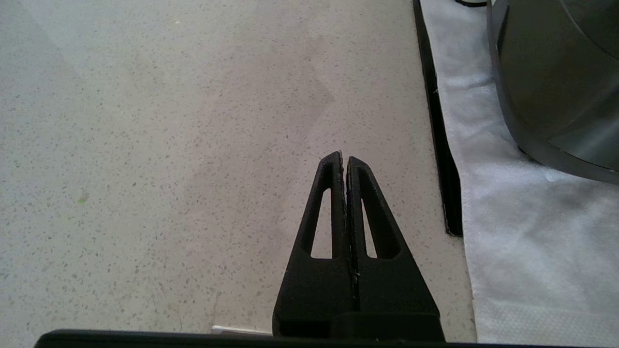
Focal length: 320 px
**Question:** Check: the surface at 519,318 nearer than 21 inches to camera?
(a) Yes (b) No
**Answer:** a

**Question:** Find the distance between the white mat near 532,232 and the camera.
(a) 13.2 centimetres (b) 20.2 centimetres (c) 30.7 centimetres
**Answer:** c

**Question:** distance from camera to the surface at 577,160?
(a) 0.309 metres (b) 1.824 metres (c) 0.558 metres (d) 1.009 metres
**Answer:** a

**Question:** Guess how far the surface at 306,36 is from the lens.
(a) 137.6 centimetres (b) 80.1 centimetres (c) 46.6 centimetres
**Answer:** c

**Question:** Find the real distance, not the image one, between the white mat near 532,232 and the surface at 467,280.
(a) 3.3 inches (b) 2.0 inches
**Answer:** a

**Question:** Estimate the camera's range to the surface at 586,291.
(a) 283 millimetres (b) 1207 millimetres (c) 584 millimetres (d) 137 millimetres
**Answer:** a

